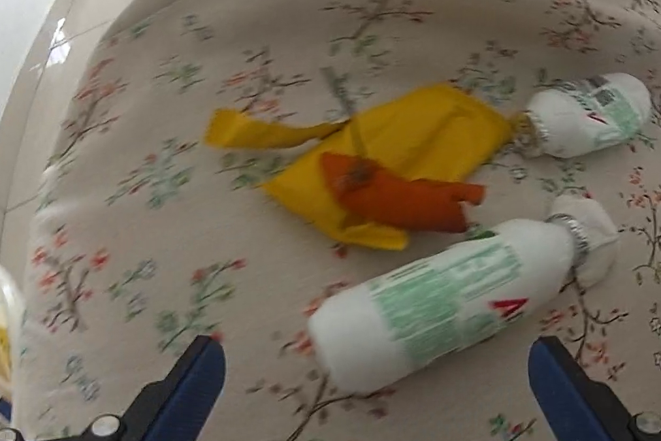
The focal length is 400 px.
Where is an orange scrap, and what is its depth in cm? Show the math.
Pixel: (399, 201)
Endpoints: (324, 180), (465, 213)
Apparent span = √((465 − 324)² + (213 − 180)²) = 145 px
Real span ≈ 6.0 cm
Distance from the camera = focal length × real span / apparent span = 400 × 6.0 / 145 = 16.6 cm
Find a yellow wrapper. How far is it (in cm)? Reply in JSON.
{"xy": [392, 149], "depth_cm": 18.6}
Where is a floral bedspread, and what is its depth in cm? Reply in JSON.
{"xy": [392, 38], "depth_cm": 21.5}
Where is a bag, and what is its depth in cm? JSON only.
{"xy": [463, 125], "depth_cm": 20.4}
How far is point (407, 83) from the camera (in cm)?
22.6
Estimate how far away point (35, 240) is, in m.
0.166
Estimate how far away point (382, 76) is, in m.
0.225
